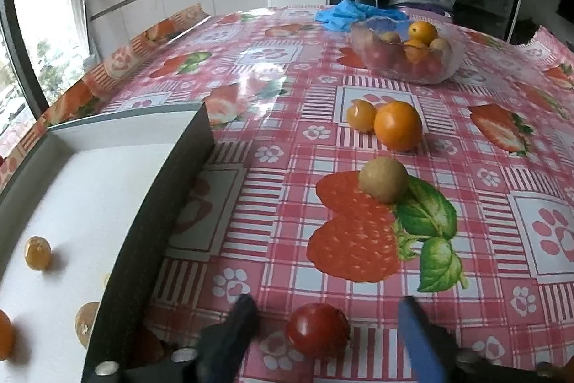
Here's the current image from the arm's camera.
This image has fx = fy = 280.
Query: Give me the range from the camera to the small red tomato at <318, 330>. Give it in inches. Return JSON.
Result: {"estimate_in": 3.9}
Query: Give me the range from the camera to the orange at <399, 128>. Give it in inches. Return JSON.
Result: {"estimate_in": 6.5}
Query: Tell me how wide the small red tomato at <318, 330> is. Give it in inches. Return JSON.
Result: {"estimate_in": 1.0}
